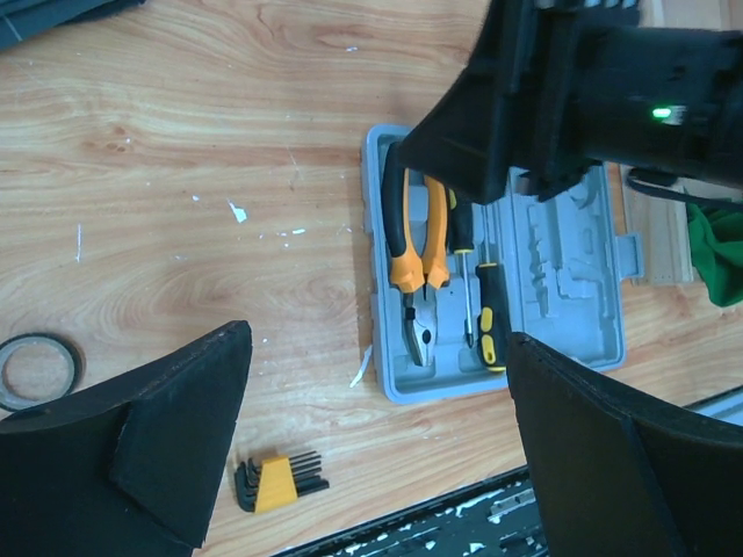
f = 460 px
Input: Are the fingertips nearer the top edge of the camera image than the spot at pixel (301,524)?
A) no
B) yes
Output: B
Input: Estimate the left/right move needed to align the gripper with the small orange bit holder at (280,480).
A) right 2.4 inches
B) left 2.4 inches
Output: B
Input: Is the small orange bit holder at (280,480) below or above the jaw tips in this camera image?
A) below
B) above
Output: A
